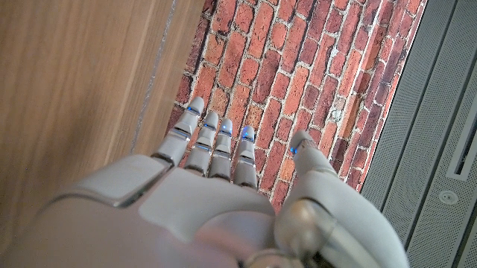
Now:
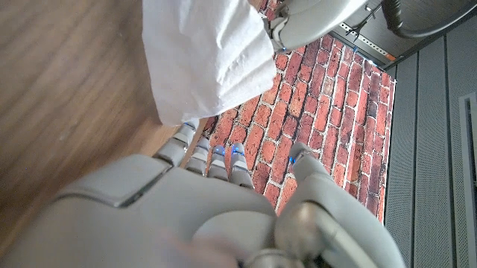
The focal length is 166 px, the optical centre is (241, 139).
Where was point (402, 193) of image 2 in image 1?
[411, 93]
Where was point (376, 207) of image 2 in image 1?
[385, 96]
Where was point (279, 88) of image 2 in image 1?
out of view
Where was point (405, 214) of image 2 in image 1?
[407, 113]
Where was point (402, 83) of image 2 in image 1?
out of view
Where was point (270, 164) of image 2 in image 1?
[280, 51]
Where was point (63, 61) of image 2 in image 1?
out of view
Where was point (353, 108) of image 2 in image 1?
out of view
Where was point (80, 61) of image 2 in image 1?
out of view
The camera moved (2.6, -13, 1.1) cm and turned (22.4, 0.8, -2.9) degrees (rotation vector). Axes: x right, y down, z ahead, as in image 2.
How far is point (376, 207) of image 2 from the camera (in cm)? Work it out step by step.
Match in image 1: (385, 96)
Lens distortion: small, but non-square pixels can throw off triangulation
Depth by eye: about 73.8 cm
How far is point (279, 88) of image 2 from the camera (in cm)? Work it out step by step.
Match in image 1: out of view, so can't triangulate
Depth by eye: about 77.5 cm
